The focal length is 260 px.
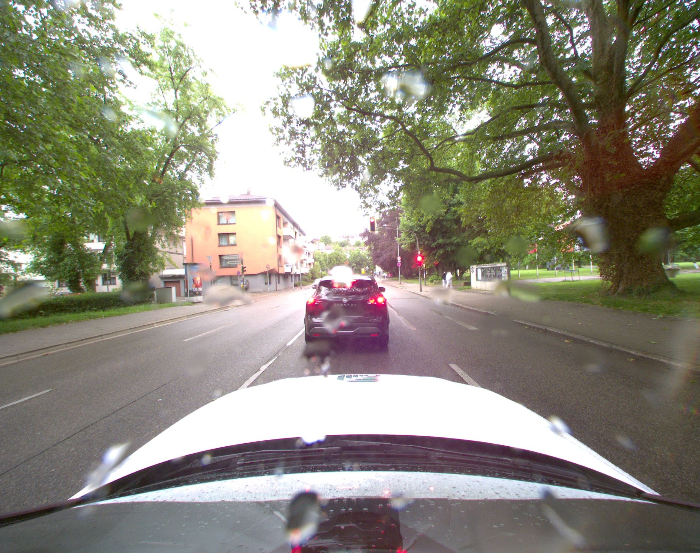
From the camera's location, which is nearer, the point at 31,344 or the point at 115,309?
the point at 31,344

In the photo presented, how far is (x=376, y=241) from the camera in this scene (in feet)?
209

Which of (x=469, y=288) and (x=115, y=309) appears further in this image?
(x=469, y=288)

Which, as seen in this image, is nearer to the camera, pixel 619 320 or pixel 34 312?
pixel 619 320

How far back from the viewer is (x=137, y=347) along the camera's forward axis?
672 centimetres

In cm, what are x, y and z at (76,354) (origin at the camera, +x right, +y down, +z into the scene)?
(-679, 191, 638)

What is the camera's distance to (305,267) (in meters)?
55.2

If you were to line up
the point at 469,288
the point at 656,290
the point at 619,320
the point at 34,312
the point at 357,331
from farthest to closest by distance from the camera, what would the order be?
the point at 469,288
the point at 34,312
the point at 656,290
the point at 619,320
the point at 357,331

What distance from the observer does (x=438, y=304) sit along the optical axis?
1364cm

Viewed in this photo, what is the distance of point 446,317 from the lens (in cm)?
948

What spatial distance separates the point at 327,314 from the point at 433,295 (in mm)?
14320

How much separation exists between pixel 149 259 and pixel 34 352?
1227 centimetres

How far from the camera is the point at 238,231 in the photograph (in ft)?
111

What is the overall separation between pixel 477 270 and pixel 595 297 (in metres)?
10.2

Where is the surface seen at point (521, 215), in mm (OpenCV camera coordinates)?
(11491, -4022, 18056)

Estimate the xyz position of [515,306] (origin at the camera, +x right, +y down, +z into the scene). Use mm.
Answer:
(6461, 1232, 10537)

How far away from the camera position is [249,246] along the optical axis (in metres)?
33.8

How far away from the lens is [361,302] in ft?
17.2

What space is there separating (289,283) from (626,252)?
40405 millimetres

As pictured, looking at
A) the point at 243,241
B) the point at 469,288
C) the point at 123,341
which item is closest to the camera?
the point at 123,341

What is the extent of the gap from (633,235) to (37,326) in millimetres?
21352

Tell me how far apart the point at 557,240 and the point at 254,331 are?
62.2 feet

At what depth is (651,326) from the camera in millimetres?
5963
